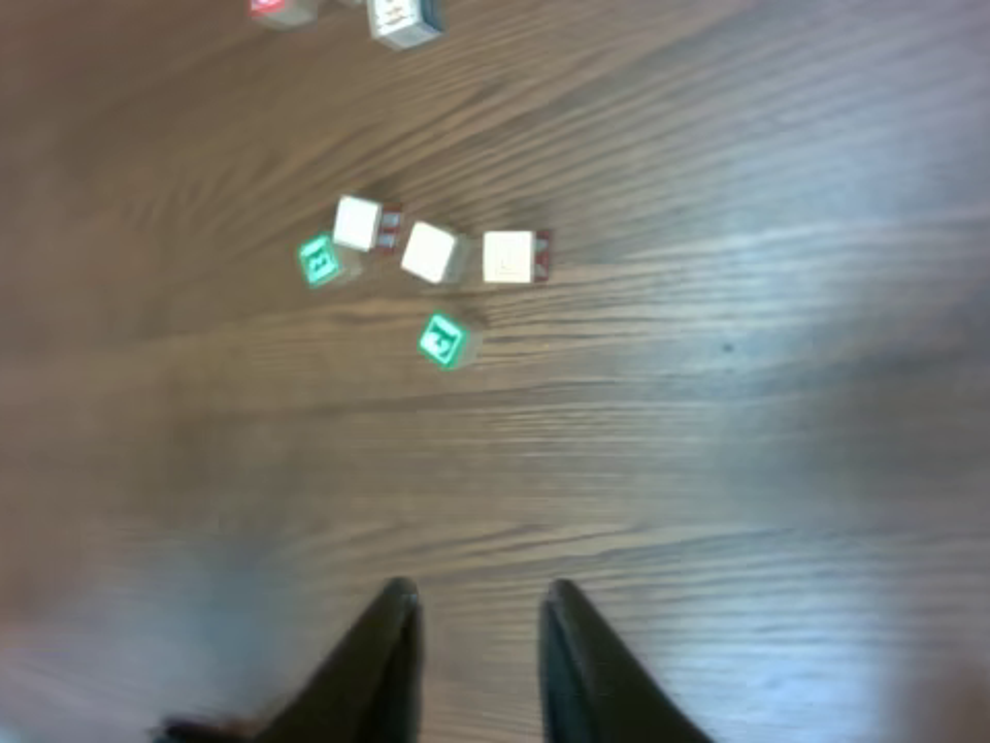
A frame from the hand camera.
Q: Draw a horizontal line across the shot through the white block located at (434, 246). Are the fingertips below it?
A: yes
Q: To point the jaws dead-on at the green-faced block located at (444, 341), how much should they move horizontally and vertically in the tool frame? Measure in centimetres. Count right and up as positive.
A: -2.3, -8.9
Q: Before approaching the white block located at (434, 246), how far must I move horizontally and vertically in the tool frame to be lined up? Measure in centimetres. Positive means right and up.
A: -2.9, -3.3
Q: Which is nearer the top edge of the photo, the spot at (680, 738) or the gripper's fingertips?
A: the gripper's fingertips
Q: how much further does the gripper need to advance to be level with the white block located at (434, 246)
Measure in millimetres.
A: 339
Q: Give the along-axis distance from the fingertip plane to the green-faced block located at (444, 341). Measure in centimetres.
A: 32.1
